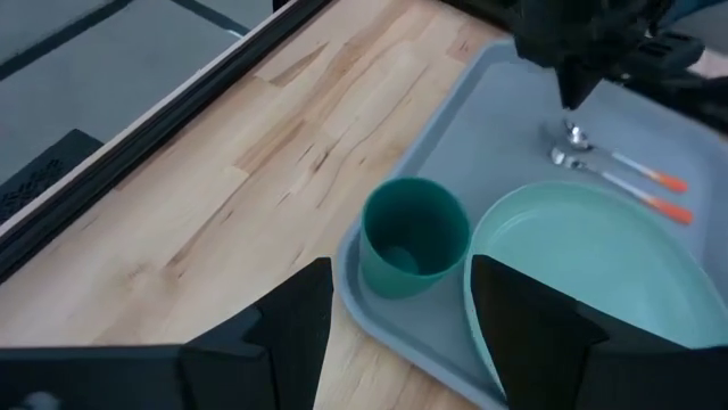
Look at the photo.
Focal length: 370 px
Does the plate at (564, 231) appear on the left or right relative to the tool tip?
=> To reach the plate, the hand has to go right.
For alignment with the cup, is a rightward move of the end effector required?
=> yes
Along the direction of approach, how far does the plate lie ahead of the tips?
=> In the pointing direction, the distance still to close between the jaws and the plate is 10.0 inches.
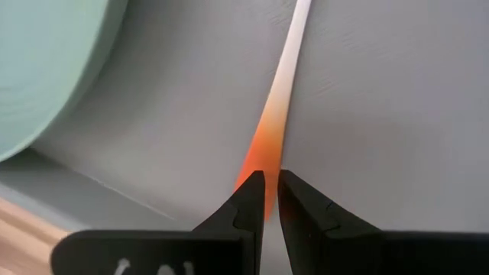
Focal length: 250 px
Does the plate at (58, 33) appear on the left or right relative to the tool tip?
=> To reach the plate, the hand has to go left.
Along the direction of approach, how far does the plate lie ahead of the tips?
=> In the pointing direction, the distance still to close between the jaws and the plate is 1.3 inches.
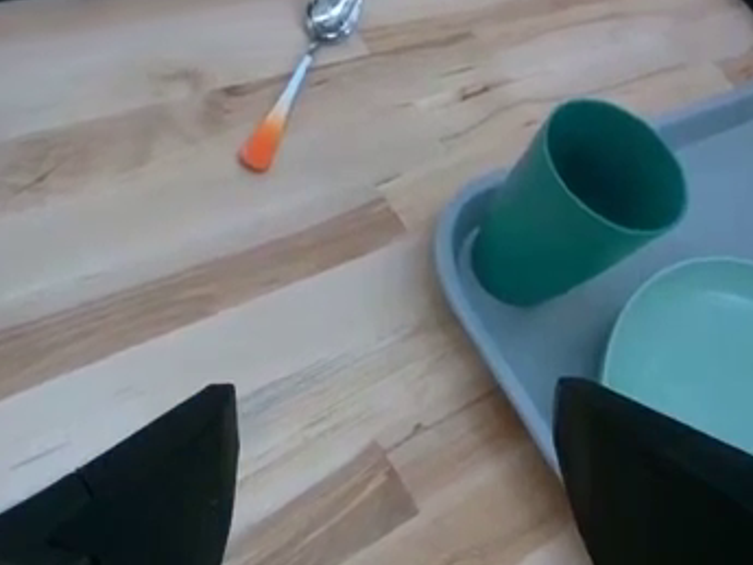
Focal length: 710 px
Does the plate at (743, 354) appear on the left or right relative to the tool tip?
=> To reach the plate, the hand has to go right.
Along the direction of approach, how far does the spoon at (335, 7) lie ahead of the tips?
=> In the pointing direction, the distance still to close between the jaws and the spoon is 15.7 inches.
